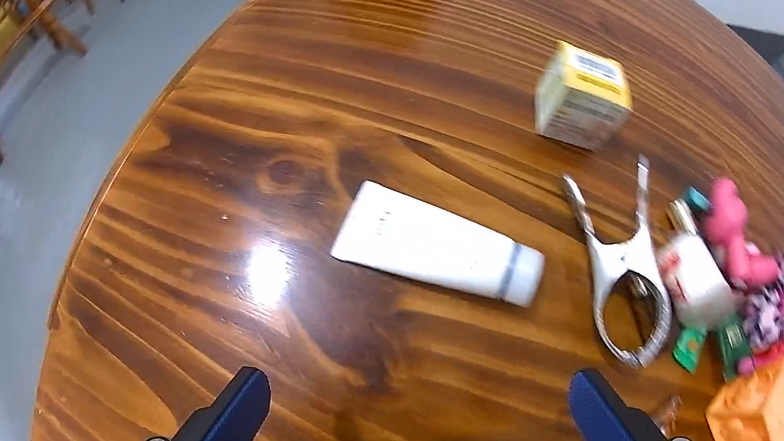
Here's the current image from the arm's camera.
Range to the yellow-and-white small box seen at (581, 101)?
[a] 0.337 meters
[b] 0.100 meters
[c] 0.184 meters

[c]

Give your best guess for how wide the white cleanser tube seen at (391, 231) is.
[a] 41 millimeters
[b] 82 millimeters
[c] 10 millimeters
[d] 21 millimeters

[a]

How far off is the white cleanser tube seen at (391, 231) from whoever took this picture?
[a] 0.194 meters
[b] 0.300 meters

[a]

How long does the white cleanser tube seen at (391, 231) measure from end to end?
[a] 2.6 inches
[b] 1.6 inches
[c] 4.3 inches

[c]

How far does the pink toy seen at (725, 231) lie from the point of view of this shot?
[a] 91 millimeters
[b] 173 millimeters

[b]

